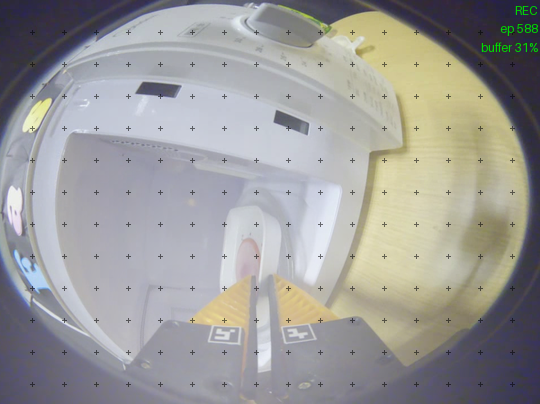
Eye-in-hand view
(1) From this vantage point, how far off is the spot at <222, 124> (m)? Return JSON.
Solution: {"estimate_m": 0.082}
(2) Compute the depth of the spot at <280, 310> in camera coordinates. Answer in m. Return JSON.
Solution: {"estimate_m": 0.083}
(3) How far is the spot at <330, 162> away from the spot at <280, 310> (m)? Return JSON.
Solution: {"estimate_m": 0.110}
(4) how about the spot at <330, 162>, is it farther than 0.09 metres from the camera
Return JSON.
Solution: {"estimate": true}
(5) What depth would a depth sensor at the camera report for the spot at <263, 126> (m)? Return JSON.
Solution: {"estimate_m": 0.092}
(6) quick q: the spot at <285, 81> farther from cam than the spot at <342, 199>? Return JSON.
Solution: {"estimate": false}
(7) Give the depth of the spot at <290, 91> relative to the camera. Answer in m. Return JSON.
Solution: {"estimate_m": 0.073}
